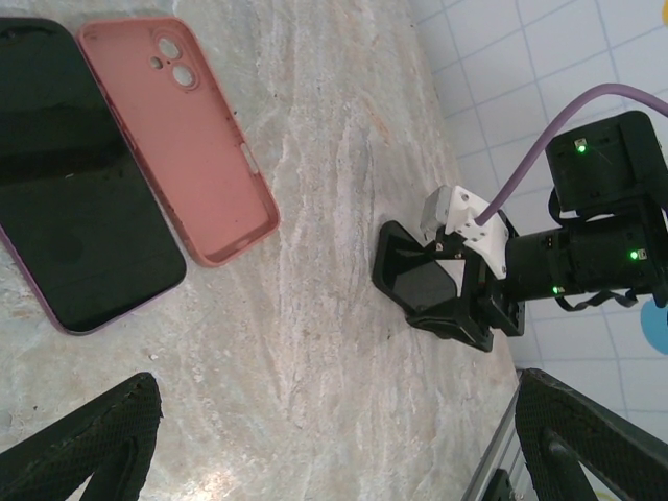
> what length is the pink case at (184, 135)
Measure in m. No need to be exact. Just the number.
0.15
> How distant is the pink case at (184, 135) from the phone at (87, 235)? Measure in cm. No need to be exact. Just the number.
9
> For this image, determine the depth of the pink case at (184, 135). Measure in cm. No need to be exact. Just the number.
26
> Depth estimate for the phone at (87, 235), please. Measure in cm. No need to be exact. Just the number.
20
